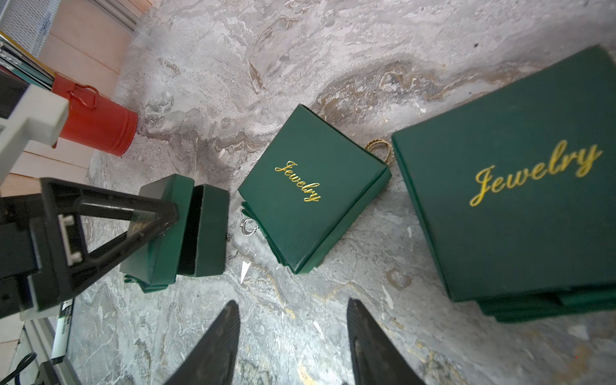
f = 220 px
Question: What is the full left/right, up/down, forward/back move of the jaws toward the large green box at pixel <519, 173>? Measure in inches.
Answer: 3.9 in to the right, 2.0 in up, 1.0 in forward

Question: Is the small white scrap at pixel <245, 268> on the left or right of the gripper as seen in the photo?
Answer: Left

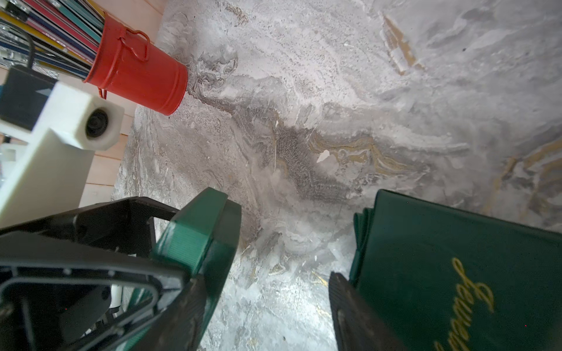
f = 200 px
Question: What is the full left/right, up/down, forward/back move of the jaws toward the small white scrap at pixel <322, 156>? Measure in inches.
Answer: 1.7 in to the right, 1.0 in up, 3.8 in forward

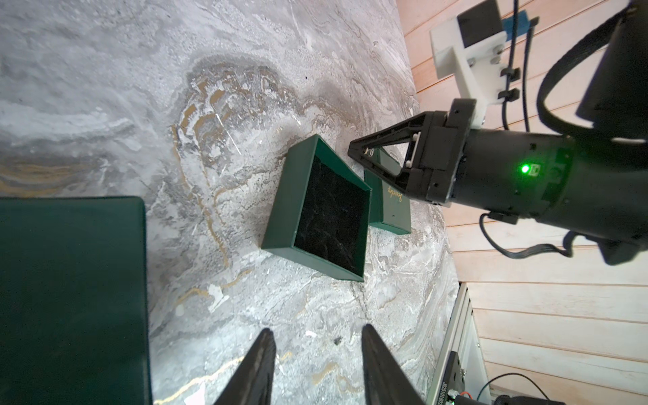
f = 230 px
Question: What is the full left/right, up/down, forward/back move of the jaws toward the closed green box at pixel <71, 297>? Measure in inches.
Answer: 2.8 in to the left, 1.5 in up, 0.6 in back

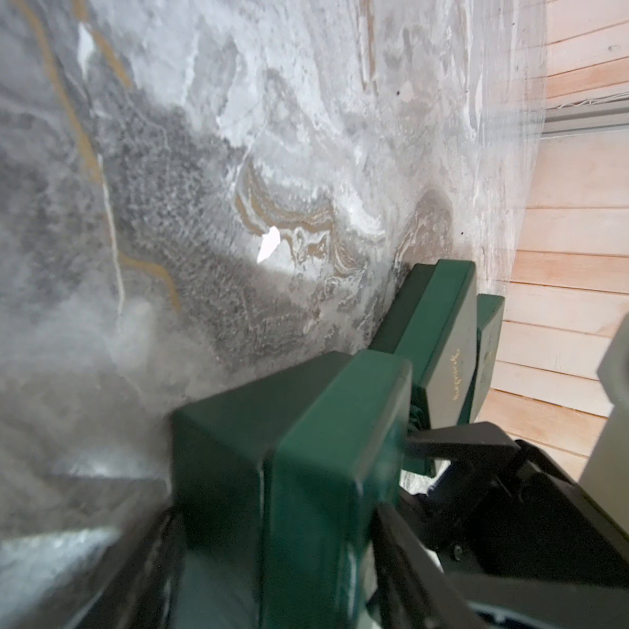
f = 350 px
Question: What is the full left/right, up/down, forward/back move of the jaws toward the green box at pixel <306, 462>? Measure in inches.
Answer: 0.2 in to the right, 1.2 in up, 0.3 in back

